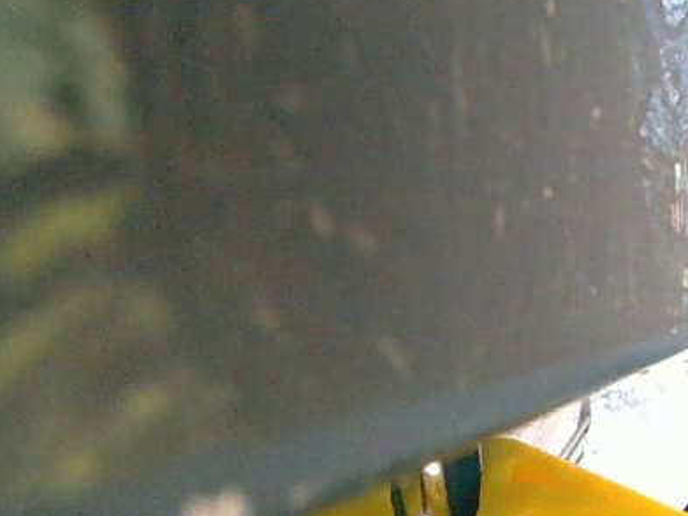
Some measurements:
From the lens, the spot at pixel 651,444 is about 661 mm away.
From the lens, the spot at pixel 511,478 is about 78 mm away.
From the lens, the spot at pixel 518,471 is about 80 mm away.
From the lens, the spot at pixel 518,472 is about 79 mm away.
From the lens, the spot at pixel 512,490 is about 75 mm away.
From the lens, the spot at pixel 683,449 is about 647 mm away.
In the real scene, the spot at pixel 511,478 and the spot at pixel 651,444 are separated by 668 mm, point to point.
